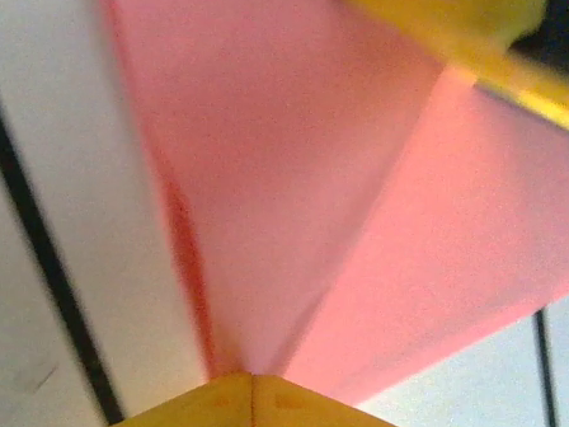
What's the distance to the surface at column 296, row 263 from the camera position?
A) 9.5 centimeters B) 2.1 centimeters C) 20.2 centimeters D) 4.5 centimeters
A)
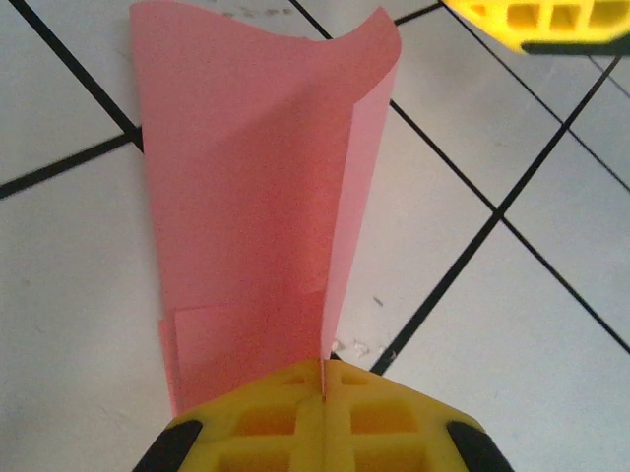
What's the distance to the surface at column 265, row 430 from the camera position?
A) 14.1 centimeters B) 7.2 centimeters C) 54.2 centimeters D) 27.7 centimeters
B)
